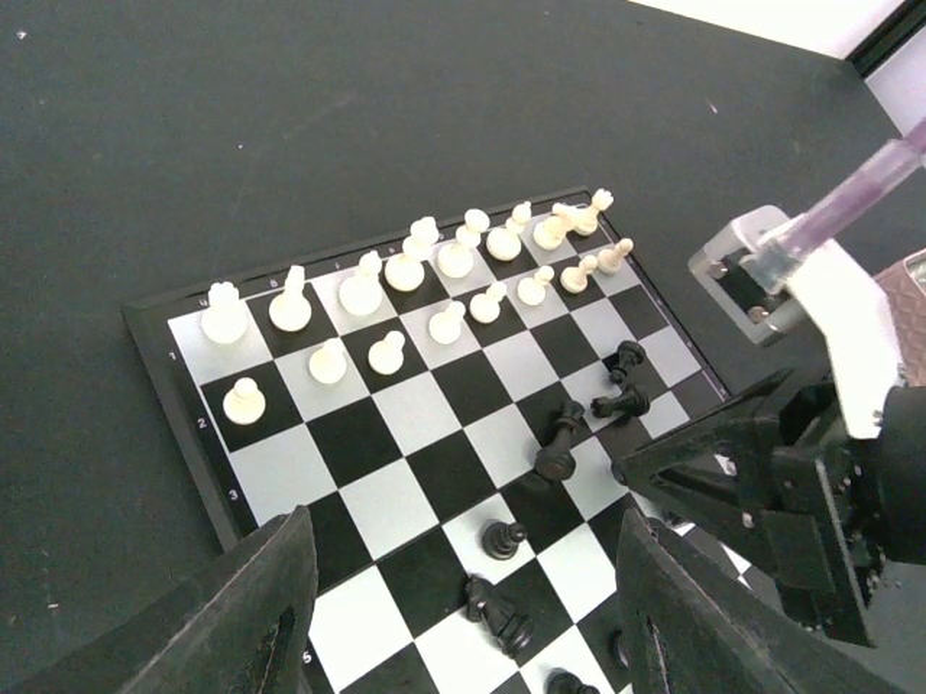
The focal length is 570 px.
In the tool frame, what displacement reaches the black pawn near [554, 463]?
37 millimetres to the right, 83 millimetres down, 134 millimetres forward

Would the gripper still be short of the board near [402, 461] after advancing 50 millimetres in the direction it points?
yes

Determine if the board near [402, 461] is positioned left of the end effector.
yes

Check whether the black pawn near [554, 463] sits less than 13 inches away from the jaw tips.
yes

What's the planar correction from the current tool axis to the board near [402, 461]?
29 millimetres to the left, 77 millimetres down

